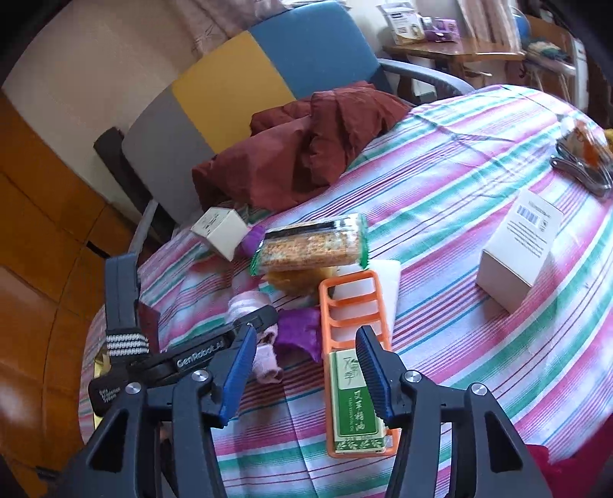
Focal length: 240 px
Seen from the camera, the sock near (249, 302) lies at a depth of 21.8 cm.
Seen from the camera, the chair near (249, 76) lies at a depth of 62.6 cm.
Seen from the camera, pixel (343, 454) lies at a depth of 11.2 cm.
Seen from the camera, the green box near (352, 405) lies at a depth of 12.5 cm.
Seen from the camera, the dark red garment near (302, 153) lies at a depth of 32.9 cm.
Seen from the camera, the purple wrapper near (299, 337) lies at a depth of 19.4 cm.
